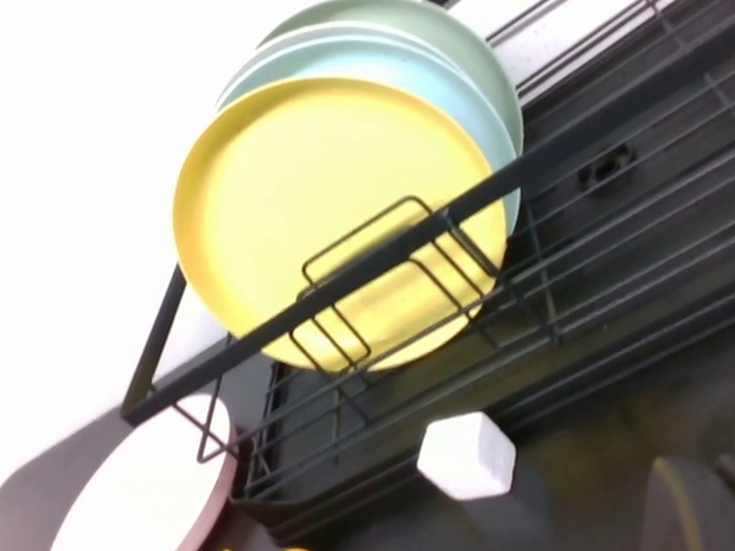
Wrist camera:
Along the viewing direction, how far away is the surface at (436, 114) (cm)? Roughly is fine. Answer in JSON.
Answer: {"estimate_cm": 46}
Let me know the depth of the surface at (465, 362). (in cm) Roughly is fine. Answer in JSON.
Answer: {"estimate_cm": 49}
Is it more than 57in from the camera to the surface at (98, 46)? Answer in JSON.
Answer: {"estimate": false}
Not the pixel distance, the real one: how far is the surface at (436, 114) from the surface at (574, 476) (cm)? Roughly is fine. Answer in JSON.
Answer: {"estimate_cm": 20}
